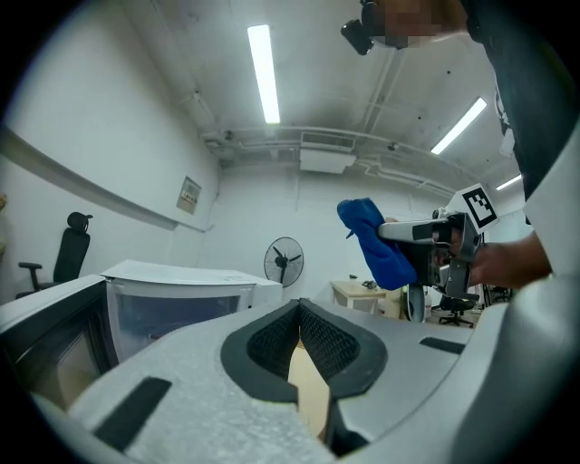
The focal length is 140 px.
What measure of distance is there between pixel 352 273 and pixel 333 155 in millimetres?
2115

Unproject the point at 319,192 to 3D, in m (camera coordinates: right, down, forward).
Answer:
(0.493, -0.799, 2.666)

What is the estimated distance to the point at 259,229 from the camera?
8.174ft

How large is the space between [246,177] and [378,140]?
277.0 centimetres

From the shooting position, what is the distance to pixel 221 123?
1821 mm

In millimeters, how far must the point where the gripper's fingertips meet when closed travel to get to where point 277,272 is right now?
2040

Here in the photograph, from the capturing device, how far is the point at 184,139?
1.579m

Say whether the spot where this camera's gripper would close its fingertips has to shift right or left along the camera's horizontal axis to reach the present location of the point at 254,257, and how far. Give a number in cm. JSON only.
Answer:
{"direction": "left", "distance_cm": 73.2}

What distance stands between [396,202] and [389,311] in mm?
2430

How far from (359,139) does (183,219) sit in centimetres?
345.2

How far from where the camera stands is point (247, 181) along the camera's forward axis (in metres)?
2.718

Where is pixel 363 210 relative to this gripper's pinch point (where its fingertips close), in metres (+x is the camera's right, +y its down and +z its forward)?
(0.088, -0.084, 0.069)

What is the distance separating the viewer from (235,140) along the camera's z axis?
212.8cm

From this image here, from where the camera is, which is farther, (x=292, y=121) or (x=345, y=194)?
(x=345, y=194)

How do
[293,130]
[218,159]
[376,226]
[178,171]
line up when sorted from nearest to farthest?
[376,226] < [178,171] < [293,130] < [218,159]

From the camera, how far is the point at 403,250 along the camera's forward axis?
0.568 ft

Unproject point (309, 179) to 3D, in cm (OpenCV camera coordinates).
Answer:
(30.3, -108.6, 272.3)

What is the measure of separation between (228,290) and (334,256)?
2304 millimetres

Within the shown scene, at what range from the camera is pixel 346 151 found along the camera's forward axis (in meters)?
2.083

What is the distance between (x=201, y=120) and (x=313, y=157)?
6.621ft

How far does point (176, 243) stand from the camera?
71.22 inches

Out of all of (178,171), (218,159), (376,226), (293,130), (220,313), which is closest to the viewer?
(376,226)

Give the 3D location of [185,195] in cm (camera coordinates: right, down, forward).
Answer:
(-180.7, -61.4, 187.9)

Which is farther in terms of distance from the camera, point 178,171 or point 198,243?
point 198,243

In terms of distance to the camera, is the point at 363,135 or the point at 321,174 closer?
the point at 363,135

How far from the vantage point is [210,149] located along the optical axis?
2227 mm

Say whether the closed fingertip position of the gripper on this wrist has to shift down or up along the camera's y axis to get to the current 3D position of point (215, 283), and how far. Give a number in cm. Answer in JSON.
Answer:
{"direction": "down", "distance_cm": 6.3}
